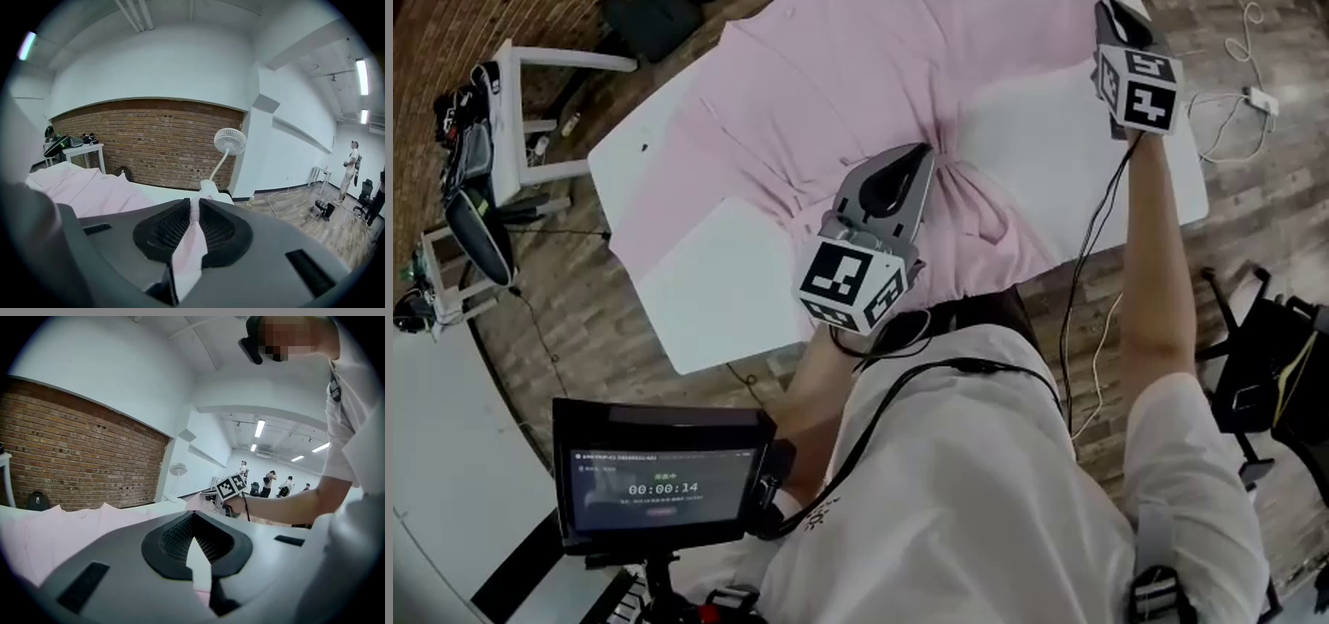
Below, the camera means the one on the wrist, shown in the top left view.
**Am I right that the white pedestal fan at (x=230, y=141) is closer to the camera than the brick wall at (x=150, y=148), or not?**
Yes.

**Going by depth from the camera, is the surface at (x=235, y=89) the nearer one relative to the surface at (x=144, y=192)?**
No.

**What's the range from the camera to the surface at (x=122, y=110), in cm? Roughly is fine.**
Approximately 108cm.

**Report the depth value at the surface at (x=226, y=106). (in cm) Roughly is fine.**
Approximately 110cm.

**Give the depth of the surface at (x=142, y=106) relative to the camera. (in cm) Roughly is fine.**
Approximately 110cm.

